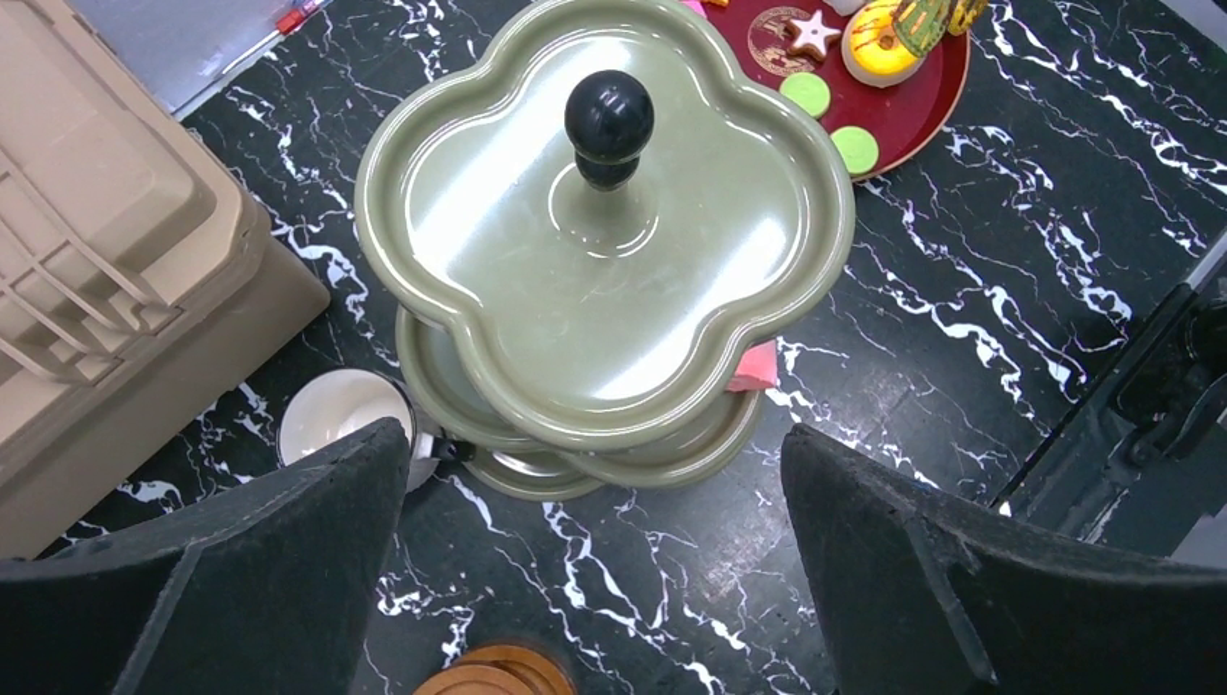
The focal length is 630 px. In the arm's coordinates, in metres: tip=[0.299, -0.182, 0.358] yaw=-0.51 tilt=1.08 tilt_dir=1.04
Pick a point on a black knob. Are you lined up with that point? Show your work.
Black knob: at (611, 116)
Spot straight below the gripper: (585, 447)
Gap right in the image ≈ 0.007 m
Gap up in the image ≈ 0.099 m
Image right, in the arm's axes = (cos(yaw), sin(yaw)) = (cos(-0.51), sin(-0.51)) = (0.873, -0.488)
Image up, in the arm's axes = (-sin(yaw), cos(yaw)) = (0.488, 0.873)
Move = gap right × image right + gap up × image up = 0.007 × (0.873, -0.488) + 0.099 × (0.488, 0.873) = (0.054, 0.083) m
New position = tip + move = (0.299, -0.182) + (0.054, 0.083) = (0.353, -0.099) m
Length of the move = √(0.054² + 0.083²) = 0.099 m
Lined up (within 0.02 m)? 0.099 ≥ 0.02, so no
